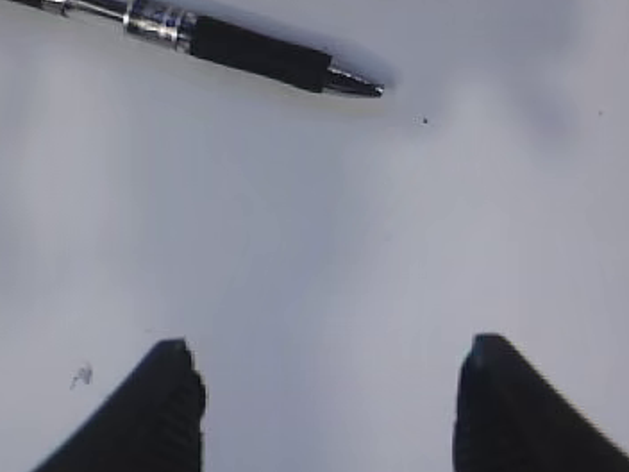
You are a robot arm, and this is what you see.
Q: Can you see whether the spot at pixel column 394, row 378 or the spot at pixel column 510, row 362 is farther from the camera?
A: the spot at pixel column 394, row 378
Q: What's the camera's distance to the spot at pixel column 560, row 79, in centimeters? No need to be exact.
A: 24 cm
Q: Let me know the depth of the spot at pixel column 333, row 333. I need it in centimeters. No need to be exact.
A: 26 cm
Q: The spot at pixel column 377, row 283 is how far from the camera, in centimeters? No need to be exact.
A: 25 cm
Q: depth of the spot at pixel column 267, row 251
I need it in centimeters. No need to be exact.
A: 26 cm
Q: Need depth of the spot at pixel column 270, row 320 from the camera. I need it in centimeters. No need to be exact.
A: 26 cm
